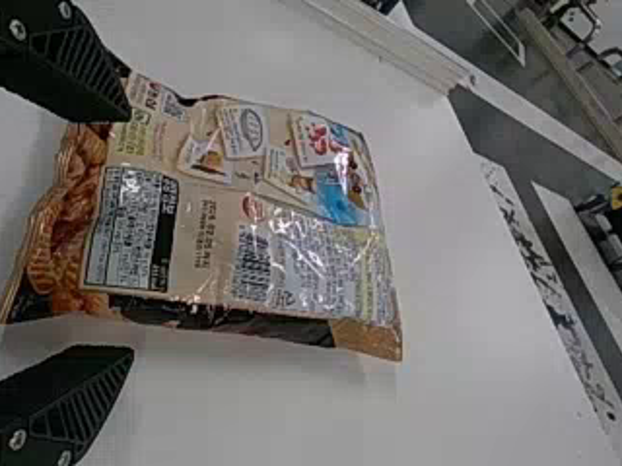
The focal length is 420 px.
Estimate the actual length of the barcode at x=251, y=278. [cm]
3 centimetres end to end.
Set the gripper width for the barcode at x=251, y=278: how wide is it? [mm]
Close to 17 millimetres.
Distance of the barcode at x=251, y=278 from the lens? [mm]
It's roughly 209 millimetres from the lens.
